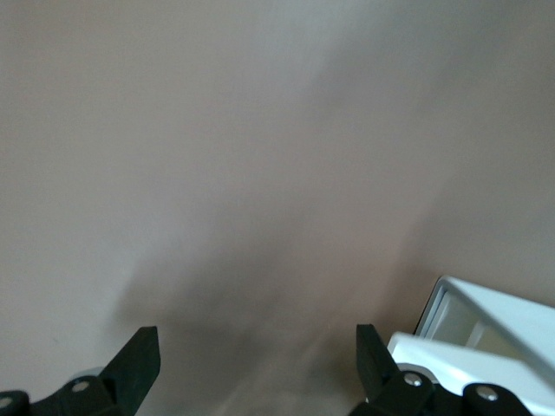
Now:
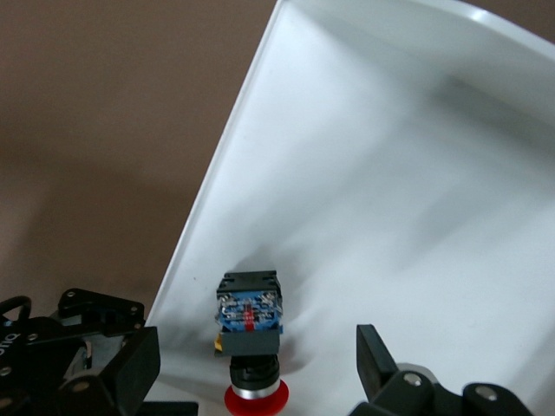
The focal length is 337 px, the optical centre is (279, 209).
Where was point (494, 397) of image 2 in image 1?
on the gripper
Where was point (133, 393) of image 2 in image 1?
on the gripper
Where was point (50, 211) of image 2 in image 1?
hidden
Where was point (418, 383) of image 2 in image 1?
on the gripper
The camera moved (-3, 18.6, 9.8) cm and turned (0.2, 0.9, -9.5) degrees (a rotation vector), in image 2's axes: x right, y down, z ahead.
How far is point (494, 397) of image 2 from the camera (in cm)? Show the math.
Same point in image 1: it moves with the camera, so can't triangulate
Depth: about 9.2 cm
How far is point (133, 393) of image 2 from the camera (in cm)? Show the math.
Same point in image 1: it moves with the camera, so can't triangulate
Depth: about 12.4 cm
